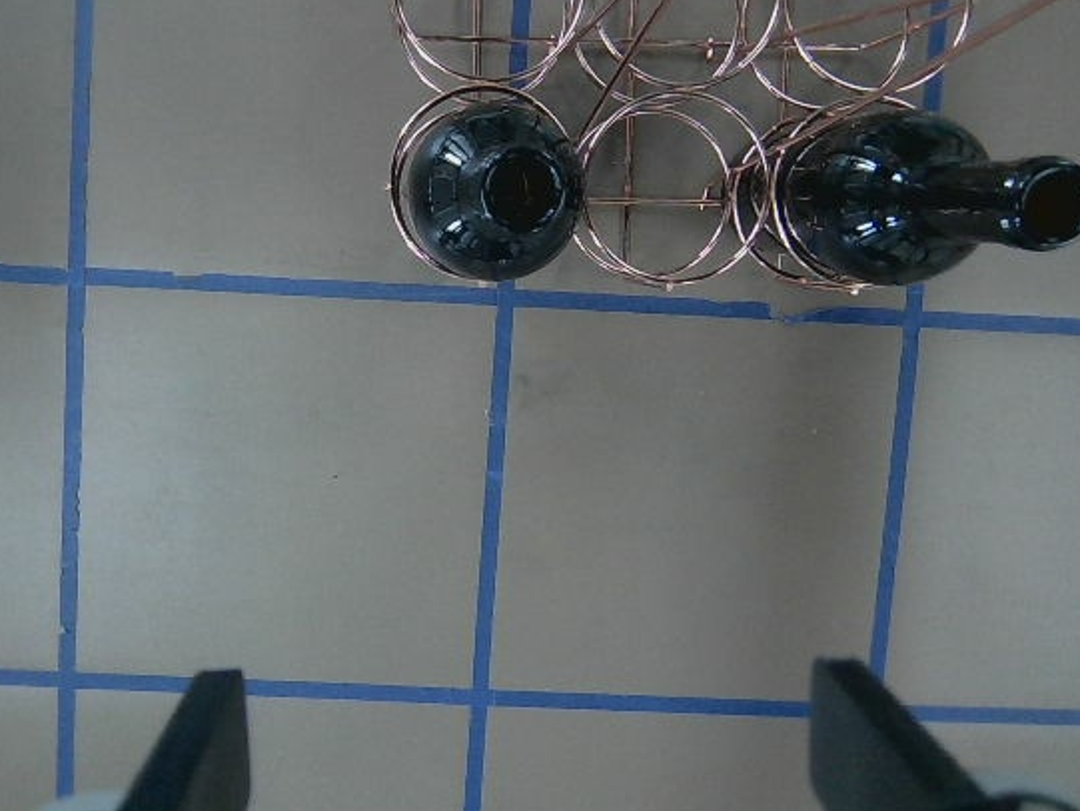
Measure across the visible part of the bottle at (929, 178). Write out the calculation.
Real span ≈ 6.4 cm
Edge pixels: (916, 109), (947, 268)
Span in the image = √((947 − 916)² + (268 − 109)²) = 162 px
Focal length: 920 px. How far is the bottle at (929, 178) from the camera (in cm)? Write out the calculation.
Distance = focal length × real span / span in the image = 920 × 6.4 / 162 = 36.3 cm
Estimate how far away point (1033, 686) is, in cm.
55.1
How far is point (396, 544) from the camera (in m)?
0.537
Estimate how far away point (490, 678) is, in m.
0.545
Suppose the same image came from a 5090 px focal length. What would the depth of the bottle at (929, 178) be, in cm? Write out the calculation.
Distance = focal length × real span / span in the image = 5090 × 6.4 / 162 = 201.1 cm
